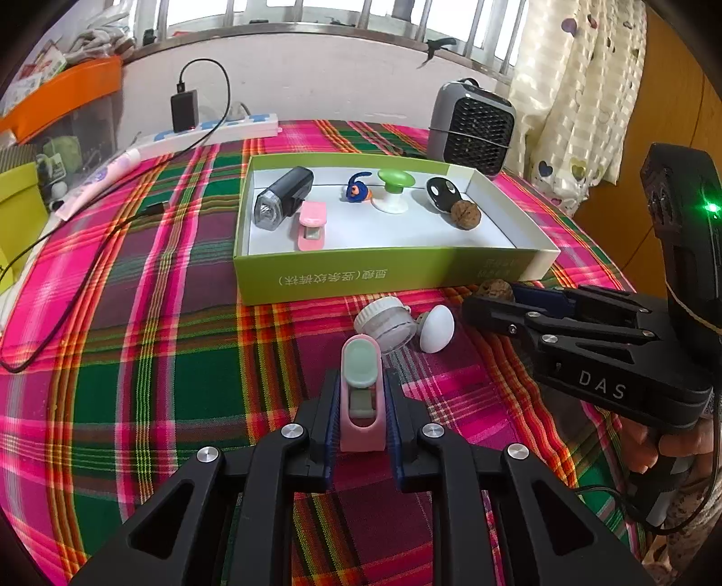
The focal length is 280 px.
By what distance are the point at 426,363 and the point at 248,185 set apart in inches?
6.99

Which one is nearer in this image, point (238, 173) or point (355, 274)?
point (355, 274)

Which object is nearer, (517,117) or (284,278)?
(284,278)

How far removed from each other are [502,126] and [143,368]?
1.389 ft

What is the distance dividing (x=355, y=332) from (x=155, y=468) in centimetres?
11.9

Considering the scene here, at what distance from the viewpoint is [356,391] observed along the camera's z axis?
4.10 inches

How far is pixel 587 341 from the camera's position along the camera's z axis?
0.263 ft

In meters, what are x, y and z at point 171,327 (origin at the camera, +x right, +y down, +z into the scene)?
(-0.106, 0.012, 0.129)

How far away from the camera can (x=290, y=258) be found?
0.416 ft

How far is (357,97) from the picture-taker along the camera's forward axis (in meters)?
0.474

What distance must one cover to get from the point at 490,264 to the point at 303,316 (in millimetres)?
125

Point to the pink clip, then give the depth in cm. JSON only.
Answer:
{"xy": [361, 397], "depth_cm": 10.3}

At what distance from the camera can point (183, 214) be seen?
0.636ft

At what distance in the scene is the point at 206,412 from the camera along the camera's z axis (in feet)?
0.348

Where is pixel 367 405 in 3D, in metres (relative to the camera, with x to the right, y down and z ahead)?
(0.002, 0.038, 0.102)

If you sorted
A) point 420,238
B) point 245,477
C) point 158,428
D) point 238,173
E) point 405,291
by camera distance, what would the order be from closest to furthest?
point 245,477 → point 158,428 → point 405,291 → point 420,238 → point 238,173

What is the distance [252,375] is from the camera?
0.122 metres

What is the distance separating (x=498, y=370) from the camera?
0.473 ft
